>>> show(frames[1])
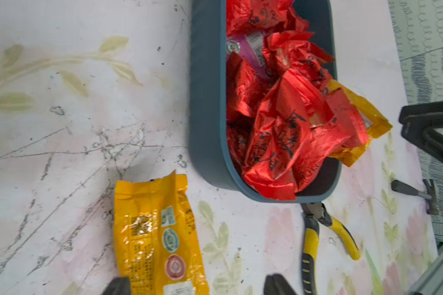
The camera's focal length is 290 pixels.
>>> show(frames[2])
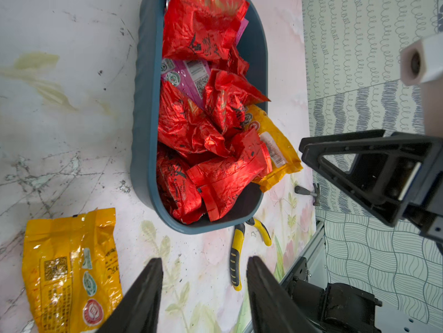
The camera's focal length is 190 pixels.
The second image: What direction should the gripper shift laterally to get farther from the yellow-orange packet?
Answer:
right
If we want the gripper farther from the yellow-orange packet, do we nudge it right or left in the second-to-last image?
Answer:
left
